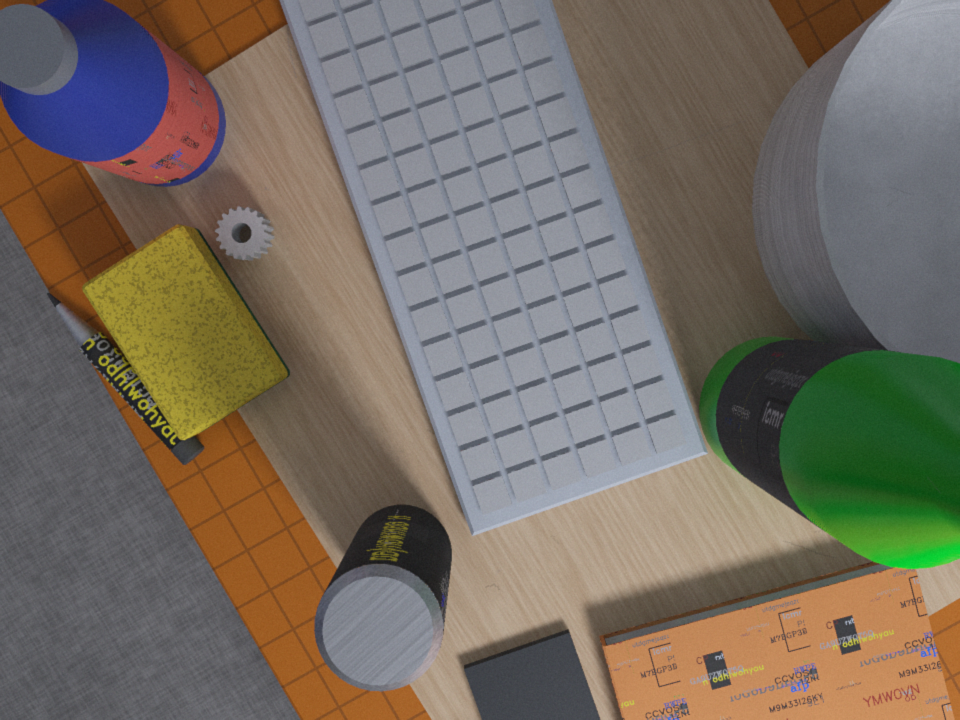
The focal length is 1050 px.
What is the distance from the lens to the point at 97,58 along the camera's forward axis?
1.332 feet

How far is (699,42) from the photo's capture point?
545mm

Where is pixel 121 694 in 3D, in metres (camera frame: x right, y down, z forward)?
(-0.471, 0.440, 1.382)

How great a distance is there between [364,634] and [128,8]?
1.134 ft

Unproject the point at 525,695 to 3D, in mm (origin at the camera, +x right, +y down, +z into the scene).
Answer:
(24, 178, 558)

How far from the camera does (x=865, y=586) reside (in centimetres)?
54.3

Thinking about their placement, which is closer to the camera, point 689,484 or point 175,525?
point 689,484

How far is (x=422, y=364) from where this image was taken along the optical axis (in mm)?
541

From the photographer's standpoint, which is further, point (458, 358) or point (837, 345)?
point (458, 358)

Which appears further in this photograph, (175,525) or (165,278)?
(175,525)

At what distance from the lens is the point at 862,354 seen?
1.300ft

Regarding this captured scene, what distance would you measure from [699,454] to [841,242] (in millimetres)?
133

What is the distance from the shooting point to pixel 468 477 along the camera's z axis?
54.4 cm

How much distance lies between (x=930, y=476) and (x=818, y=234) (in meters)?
0.150

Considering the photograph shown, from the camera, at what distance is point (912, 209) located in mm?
546

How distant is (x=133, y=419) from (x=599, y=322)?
0.252m

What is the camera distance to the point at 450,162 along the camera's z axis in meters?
0.532

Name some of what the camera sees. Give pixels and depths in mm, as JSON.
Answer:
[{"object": "gear", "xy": [233, 231], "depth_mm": 538}, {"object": "sponge", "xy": [186, 330], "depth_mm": 521}]
